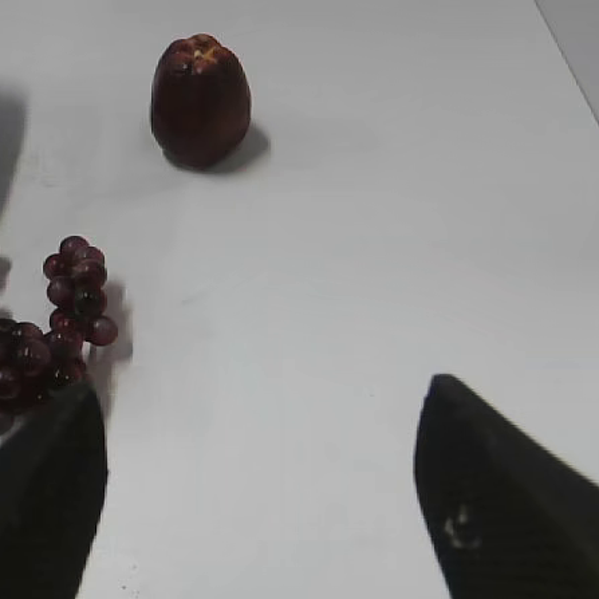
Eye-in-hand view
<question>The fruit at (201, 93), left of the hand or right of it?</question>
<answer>left</answer>
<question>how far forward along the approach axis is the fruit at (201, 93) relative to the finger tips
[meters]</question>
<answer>0.377 meters</answer>
